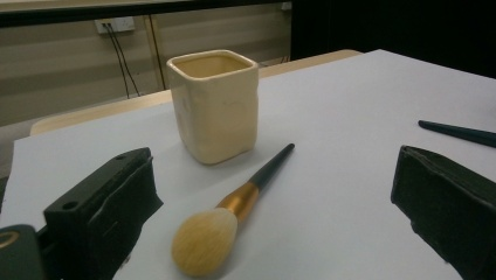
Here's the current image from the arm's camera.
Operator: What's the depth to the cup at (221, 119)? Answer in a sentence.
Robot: By my estimate, the cup at (221, 119) is 26.5cm from the camera.
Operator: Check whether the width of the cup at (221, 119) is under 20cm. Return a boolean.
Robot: true
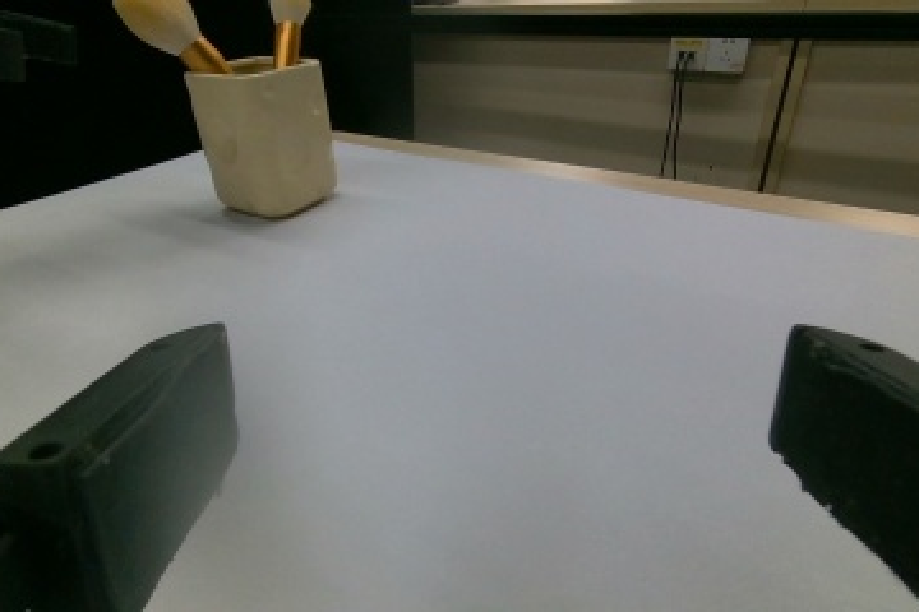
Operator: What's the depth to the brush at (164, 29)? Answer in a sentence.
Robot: By my estimate, the brush at (164, 29) is 37.8cm from the camera.
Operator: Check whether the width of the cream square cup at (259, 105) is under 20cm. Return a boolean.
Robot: true
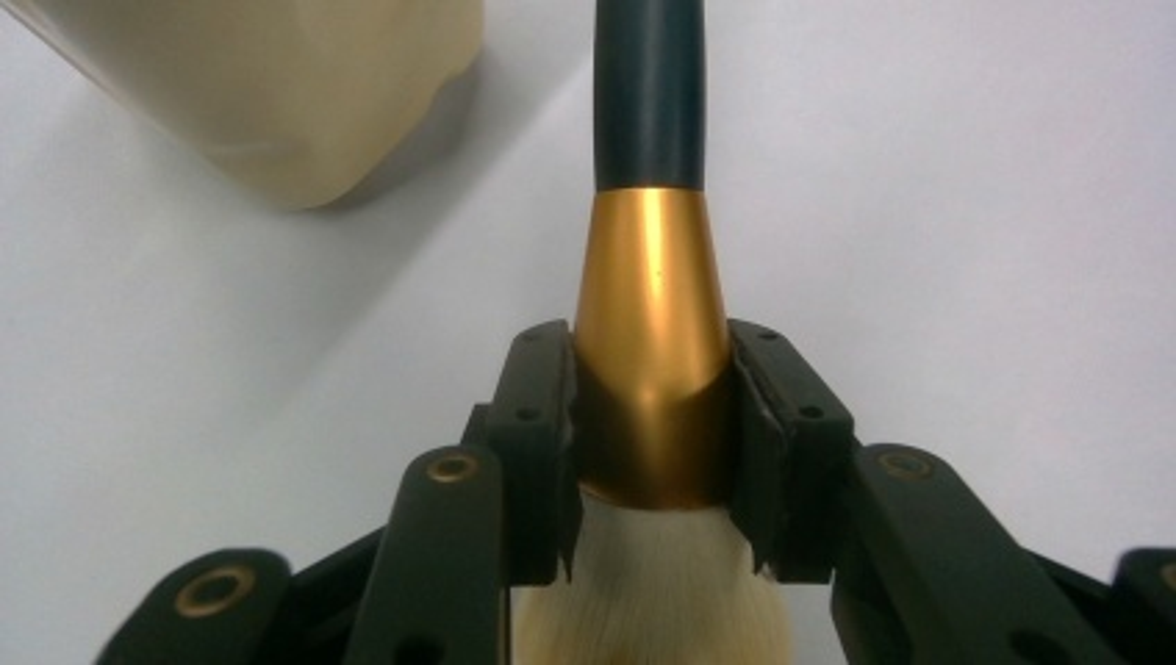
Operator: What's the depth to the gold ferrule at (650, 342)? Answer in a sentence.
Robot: By my estimate, the gold ferrule at (650, 342) is 7.6cm from the camera.
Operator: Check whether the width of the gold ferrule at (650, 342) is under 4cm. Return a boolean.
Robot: true
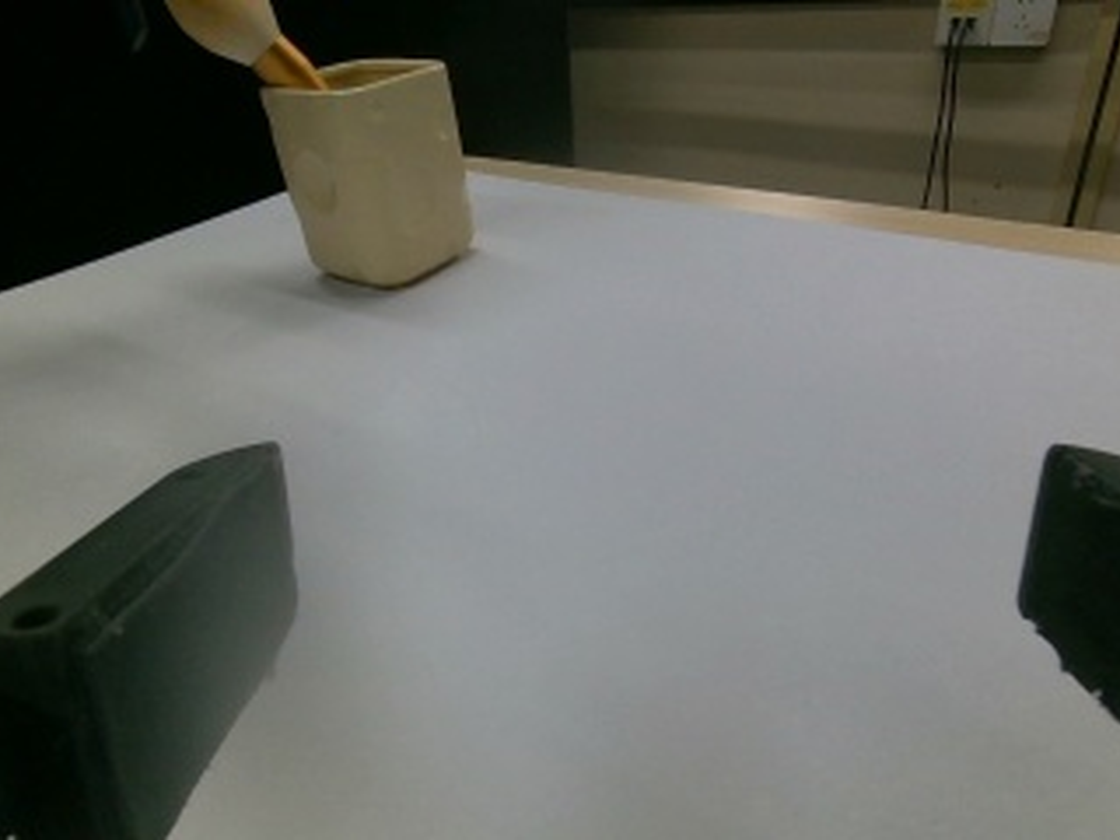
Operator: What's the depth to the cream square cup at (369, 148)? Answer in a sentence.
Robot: By my estimate, the cream square cup at (369, 148) is 38.8cm from the camera.
